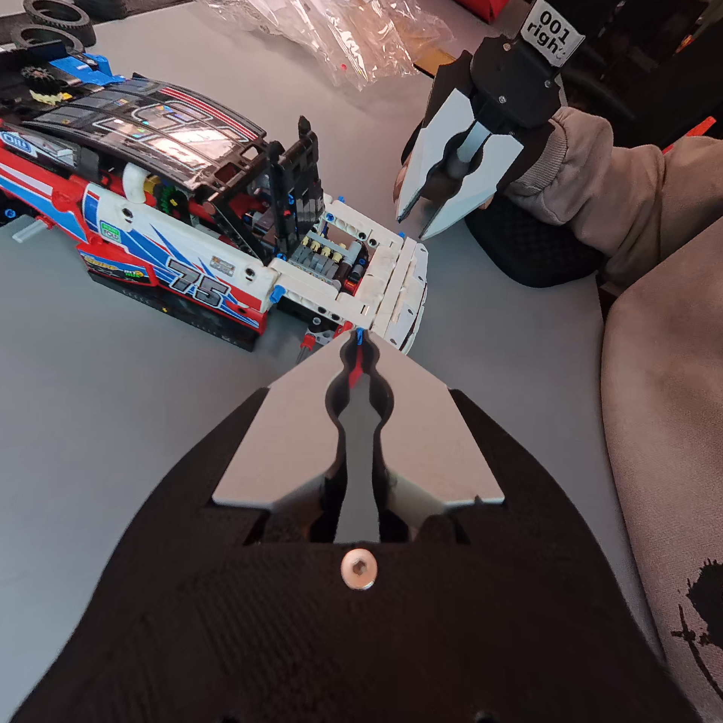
Estimate how far from the lens pixel (13,448) is. I need it in inches.
5 in
camera to pixel (302,623) longer than camera to pixel (141,476)? Yes or no?
no
How far is pixel (142,476) from where the picture was taken (inches)?
6 in
Guess how far pixel (434,438) is from the lens. I need it in inches.
3 in
Looking at this photo, what's the depth of pixel (106,469) (inches)?
5 in
In this picture, how far from the camera is pixel (583,243) (inches)?
14 in
